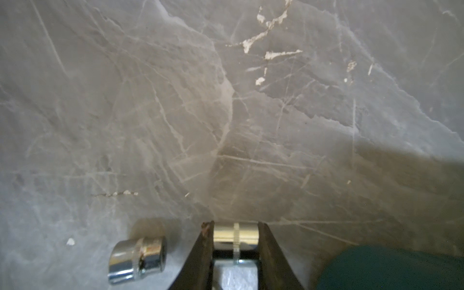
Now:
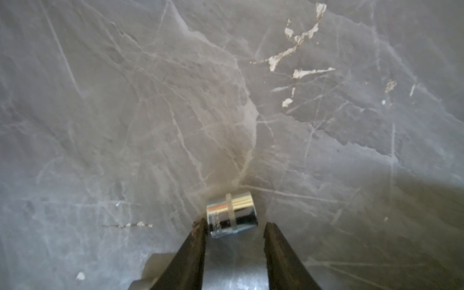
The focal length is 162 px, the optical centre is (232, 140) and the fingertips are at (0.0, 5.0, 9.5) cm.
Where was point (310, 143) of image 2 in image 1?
[281, 117]
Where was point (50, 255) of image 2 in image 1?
[41, 223]
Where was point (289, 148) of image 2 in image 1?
[262, 121]
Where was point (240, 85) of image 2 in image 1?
[217, 65]
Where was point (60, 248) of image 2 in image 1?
[50, 216]
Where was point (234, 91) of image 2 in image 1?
[212, 71]
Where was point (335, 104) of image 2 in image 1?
[303, 82]
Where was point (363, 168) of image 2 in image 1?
[328, 138]
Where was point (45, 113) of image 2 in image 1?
[32, 92]
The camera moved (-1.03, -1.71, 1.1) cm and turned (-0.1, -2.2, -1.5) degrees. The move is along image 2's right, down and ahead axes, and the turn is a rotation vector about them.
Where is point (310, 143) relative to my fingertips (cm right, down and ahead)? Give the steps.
In image 1: (281, 117)
Lens distortion: small
Without the rotation = (281, 117) rotated by (0.1, 2.2, 1.5) degrees = (288, 118)
Disparity in y = 118 - 143 = -25 px
Pixels from centre = 118 - 140 = -22 px
Depth = (focal length * move down - pixels from centre * move ahead) / disparity = (162 * (-1.71) - (-22) * 1.1) / (-25) = (-277.02 - (-24.2)) / (-25) = -252.82 / (-25) = 10.1 cm
Right of the camera = (x - centre x) * depth / focal length = (310 - 232) * 10.1 / 162 = 4.9 cm
Down from the camera = (y - centre y) * depth / focal length = (143 - 140) * 10.1 / 162 = 0.2 cm
From the fingertips = (right, down, depth) - fingertips = (4.9, 0.2, 10.1) - (0.0, 5.0, 9.5) = (4.9, -4.8, 0.6) cm
Would the fingertips close on that exact spot? no
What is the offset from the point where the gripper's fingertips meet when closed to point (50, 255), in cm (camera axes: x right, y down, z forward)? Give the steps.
In image 1: (41, 223)
Lens distortion: small
Without the rotation = (41, 223) rotated by (0.1, 2.2, 1.5) degrees = (53, 214)
Disparity in y = 214 - 255 = -41 px
Pixels from centre = 214 - 140 = 74 px
Depth = (focal length * move down - pixels from centre * move ahead) / disparity = (162 * (-1.71) - 74 * 1.1) / (-41) = (-277.02 - 81.4) / (-41) = -358.42 / (-41) = 8.7 cm
Right of the camera ~ -9.8 cm
Down from the camera ~ 5.8 cm
From the fingertips = (right, down, depth) - fingertips = (-9.8, 5.8, 8.7) - (0.0, 5.0, 9.5) = (-9.8, 0.8, -0.8) cm
Would the fingertips close on that exact spot? no
